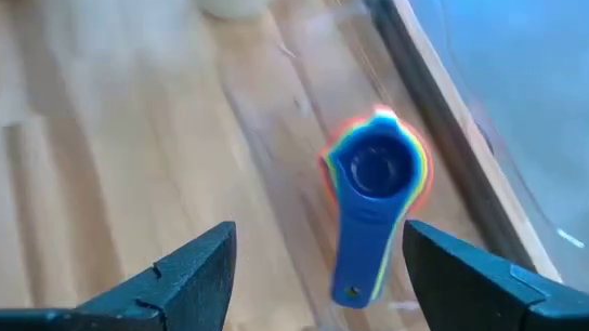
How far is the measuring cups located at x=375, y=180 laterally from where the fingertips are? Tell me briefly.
Roughly 5cm to the right.

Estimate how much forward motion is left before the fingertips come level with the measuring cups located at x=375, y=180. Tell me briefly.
14cm in the pointing direction.

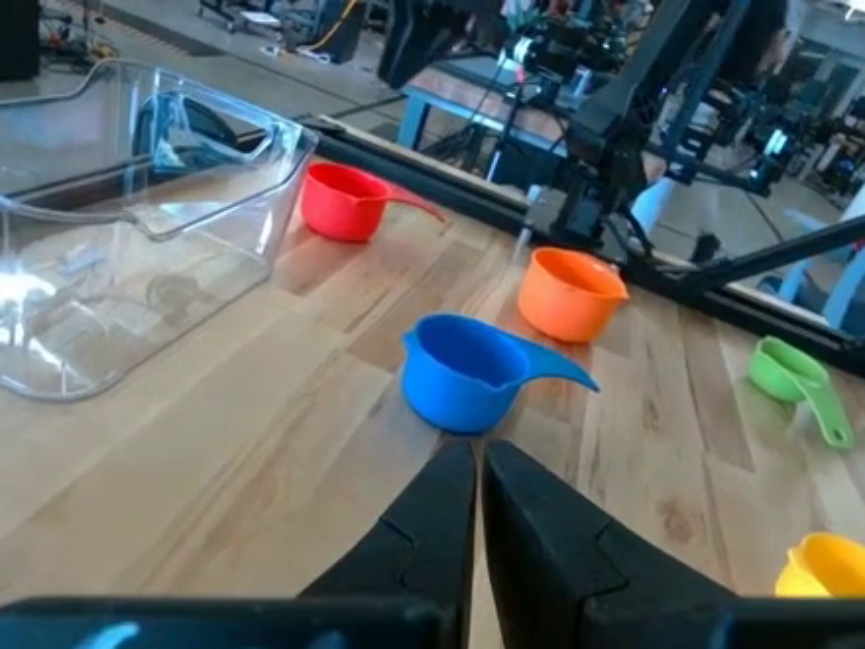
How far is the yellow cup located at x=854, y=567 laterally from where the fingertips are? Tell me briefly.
Roughly 23cm to the right.

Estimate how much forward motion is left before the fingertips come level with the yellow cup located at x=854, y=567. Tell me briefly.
19cm in the pointing direction.

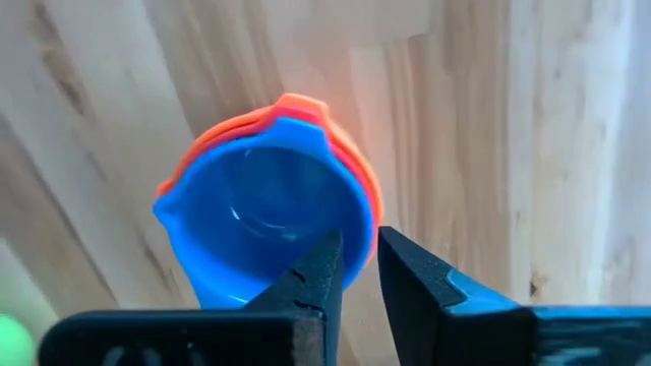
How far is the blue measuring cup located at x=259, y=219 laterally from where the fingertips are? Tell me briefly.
Roughly 5cm to the left.

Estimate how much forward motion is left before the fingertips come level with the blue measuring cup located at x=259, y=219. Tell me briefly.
5cm in the pointing direction.

